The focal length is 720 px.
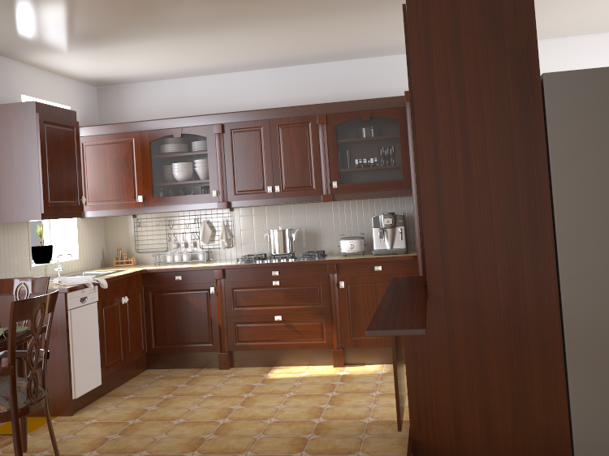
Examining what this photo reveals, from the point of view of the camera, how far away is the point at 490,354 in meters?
3.29

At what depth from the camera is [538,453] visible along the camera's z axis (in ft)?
10.8

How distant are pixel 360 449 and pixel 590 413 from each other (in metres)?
1.10

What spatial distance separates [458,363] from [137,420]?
210cm

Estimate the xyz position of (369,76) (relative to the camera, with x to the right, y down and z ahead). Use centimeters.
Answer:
(54, -128, 600)

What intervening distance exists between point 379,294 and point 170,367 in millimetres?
1790

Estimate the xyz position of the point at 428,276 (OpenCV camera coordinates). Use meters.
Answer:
(0.57, 0.22, 3.33)

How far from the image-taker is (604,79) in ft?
10.4

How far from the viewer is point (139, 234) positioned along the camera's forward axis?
641 centimetres

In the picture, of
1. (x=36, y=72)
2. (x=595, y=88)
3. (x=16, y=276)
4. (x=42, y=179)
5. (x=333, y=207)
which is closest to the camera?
(x=595, y=88)

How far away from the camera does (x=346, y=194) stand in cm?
563

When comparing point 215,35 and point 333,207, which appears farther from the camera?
point 333,207

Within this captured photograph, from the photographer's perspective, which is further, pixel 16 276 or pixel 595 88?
pixel 16 276

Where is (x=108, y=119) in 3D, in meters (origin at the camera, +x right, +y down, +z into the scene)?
(-1.78, -0.98, 6.42)

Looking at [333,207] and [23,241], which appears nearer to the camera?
[23,241]

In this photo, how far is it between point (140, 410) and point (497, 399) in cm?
237

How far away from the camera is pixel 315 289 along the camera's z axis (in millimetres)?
5562

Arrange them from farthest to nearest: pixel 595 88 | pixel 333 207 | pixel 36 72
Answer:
pixel 333 207, pixel 36 72, pixel 595 88

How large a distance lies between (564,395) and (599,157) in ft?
3.46

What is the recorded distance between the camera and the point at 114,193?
234 inches

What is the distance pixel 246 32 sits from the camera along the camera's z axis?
4810 mm

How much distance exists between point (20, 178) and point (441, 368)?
2943 millimetres

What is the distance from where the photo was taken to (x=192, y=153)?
19.1ft
